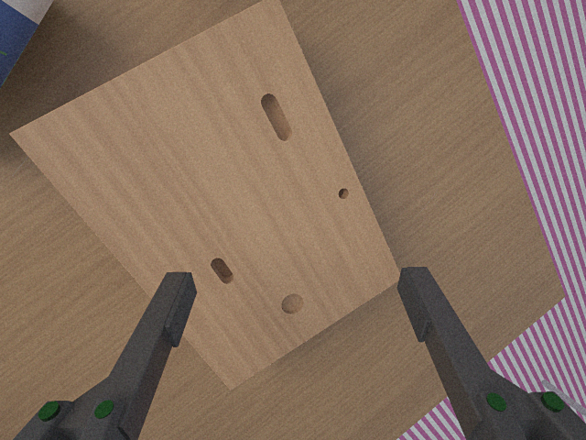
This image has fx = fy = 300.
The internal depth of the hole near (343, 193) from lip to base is 7 mm.
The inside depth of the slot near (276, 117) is 7 mm.
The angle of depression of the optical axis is 69 degrees.
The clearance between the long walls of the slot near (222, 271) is 8 mm.
